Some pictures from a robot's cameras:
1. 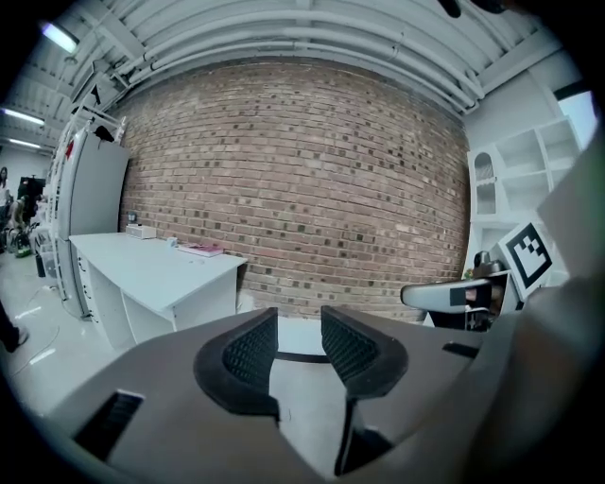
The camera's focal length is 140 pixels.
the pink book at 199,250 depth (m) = 0.705
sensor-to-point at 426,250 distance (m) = 0.904
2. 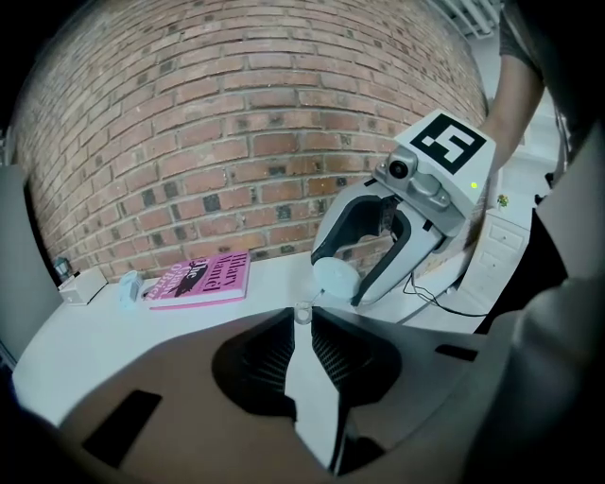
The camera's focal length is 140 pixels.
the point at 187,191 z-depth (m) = 0.286
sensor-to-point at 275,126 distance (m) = 0.283
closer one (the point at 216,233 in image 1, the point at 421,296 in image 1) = point at 421,296 in image 1
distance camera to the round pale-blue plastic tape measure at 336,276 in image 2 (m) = 0.123
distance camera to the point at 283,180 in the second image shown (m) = 0.339
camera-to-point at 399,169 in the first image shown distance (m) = 0.844
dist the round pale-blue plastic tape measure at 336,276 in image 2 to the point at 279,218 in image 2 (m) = 0.281
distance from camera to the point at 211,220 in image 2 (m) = 0.330
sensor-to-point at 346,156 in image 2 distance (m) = 0.352
